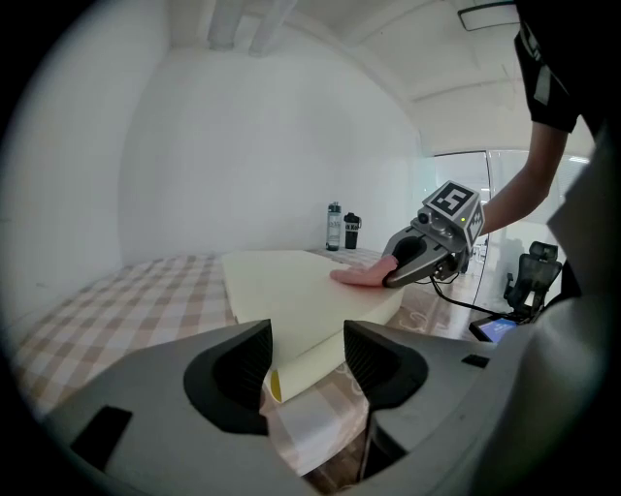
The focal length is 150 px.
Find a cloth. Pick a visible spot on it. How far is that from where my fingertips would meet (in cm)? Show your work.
Where the fingertips would meet: at (320, 314), depth ≈ 11.0 cm
Cloth: at (356, 275), depth ≈ 20.8 cm
Ahead = object depth - fingertip depth = 20.8 - 11.0 = 9.8 cm
Right of the fingertips ≈ 5.9 cm
Down from the fingertips ≈ -1.2 cm
Total distance = √(ahead² + right² + down²) = √(9.8² + 5.9² + (-1.2)²) = 11.5 cm
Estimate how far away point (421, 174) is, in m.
1.618
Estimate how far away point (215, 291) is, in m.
0.285
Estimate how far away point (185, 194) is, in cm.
46.8
